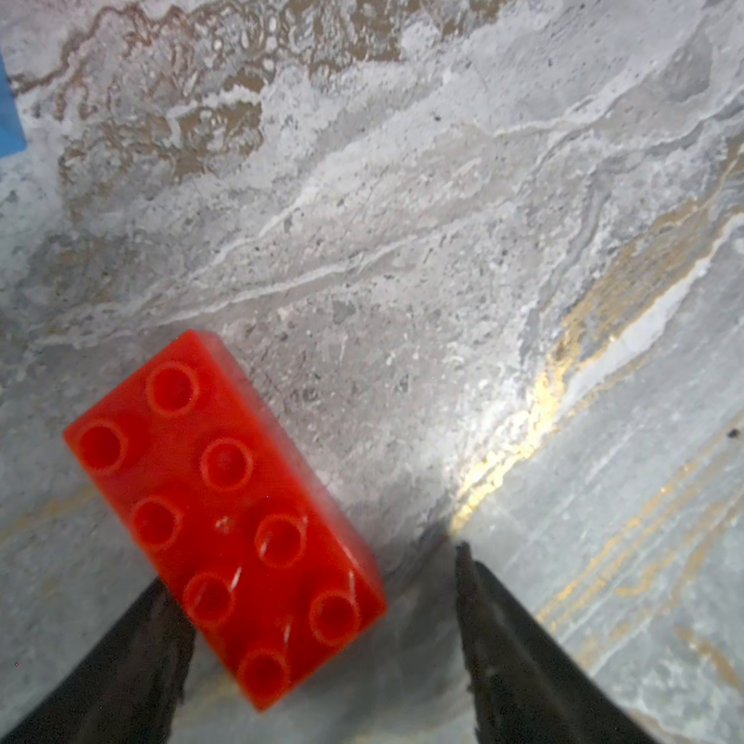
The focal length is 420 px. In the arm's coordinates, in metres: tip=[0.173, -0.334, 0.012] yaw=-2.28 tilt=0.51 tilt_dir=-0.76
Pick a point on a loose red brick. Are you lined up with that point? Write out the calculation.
Loose red brick: at (224, 514)
Where the gripper would land: (326, 587)
Gap right in the picture ≈ -0.020 m
Gap up in the picture ≈ 0.021 m
Picture right, in the arm's axes = (cos(yaw), sin(yaw)) = (cos(-2.28), sin(-2.28)) = (-0.651, -0.759)
Picture up, in the arm's axes = (-sin(yaw), cos(yaw)) = (0.759, -0.651)
Move = gap right × picture right + gap up × picture up = -0.020 × (-0.651, -0.759) + 0.021 × (0.759, -0.651) = (0.029, 0.002) m
Target = tip + move = (0.173, -0.334) + (0.029, 0.002) = (0.202, -0.332) m
Length of the move = √(0.029² + 0.002²) = 0.029 m
Lined up (within 0.02 m)? 0.029 ≥ 0.02, so no
